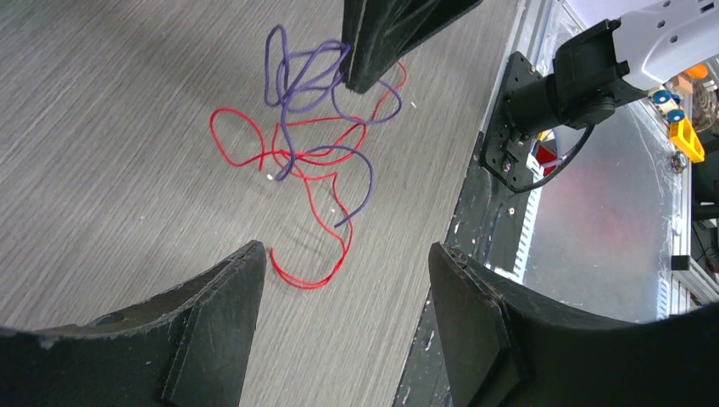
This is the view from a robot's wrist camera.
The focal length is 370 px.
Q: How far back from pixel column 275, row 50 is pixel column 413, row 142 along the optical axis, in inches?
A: Pixel column 413, row 142 is 2.6 inches farther back.
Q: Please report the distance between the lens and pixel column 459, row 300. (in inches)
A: It's roughly 4.3 inches from the lens.
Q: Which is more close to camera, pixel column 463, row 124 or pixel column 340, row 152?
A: I'd say pixel column 340, row 152.
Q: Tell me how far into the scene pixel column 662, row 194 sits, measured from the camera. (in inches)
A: Looks like 27.6 inches.
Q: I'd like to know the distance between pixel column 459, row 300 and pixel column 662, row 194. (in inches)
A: I'd say 32.1 inches.
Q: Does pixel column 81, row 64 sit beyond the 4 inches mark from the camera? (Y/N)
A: Y
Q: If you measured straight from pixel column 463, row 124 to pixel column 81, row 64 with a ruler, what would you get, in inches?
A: roughly 14.4 inches
